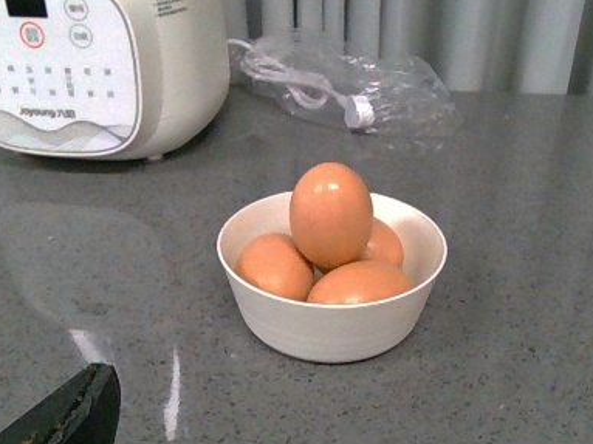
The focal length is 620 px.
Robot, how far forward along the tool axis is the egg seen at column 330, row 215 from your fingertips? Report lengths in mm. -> 192 millimetres.
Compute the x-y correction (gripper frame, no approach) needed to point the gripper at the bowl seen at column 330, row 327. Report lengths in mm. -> Right by 2 millimetres, down by 108 millimetres.
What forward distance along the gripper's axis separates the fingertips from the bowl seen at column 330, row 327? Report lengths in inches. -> 6.0 inches.
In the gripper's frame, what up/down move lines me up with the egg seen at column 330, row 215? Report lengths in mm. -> Down by 70 millimetres.
